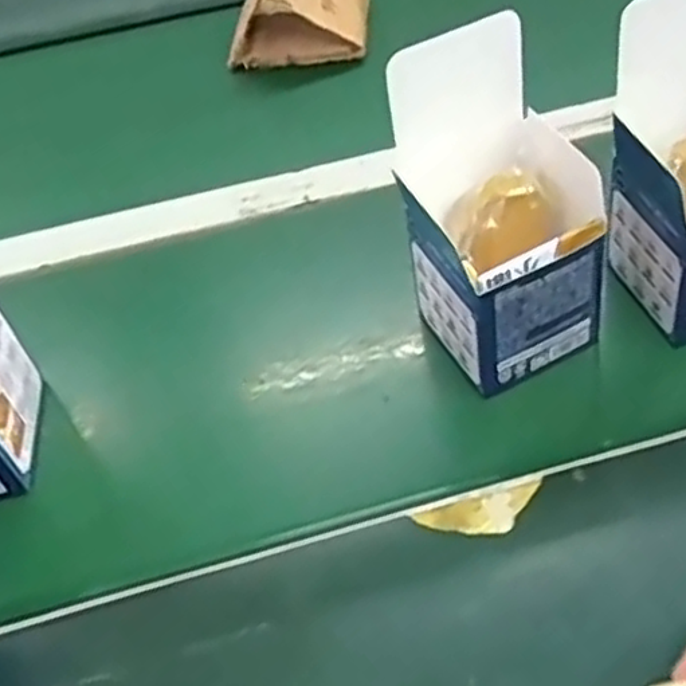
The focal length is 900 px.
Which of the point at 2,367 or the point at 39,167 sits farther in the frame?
the point at 39,167

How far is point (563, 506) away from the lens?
1.506 ft

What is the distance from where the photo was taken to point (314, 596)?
0.456m

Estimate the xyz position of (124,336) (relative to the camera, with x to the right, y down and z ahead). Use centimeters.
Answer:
(-34.4, -1.4, 148.5)

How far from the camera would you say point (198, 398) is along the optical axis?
59.34 inches

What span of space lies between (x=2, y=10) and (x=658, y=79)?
0.824 m

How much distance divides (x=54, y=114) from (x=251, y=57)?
0.208 m

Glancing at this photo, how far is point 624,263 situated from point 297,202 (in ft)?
0.802

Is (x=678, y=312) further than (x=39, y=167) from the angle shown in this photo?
No

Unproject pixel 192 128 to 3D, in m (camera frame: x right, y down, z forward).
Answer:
(-0.135, -0.194, 0.821)

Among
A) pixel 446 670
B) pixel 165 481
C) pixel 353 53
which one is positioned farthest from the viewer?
pixel 165 481

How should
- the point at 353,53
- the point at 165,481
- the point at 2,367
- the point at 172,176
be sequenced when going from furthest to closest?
the point at 165,481 > the point at 172,176 > the point at 353,53 > the point at 2,367

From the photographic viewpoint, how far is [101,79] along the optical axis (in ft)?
2.687

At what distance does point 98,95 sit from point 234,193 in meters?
0.255

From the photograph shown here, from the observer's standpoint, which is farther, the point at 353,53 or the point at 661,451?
the point at 353,53

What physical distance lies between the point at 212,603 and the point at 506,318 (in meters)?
0.205

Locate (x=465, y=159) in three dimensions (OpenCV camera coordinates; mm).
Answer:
(69, -104, 498)

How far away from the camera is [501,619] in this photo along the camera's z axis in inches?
17.21

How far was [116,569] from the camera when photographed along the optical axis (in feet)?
2.119

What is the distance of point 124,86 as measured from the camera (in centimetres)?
81.6

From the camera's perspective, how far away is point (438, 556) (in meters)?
0.458

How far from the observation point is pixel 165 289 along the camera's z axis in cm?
144.2

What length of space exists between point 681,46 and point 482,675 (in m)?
0.332
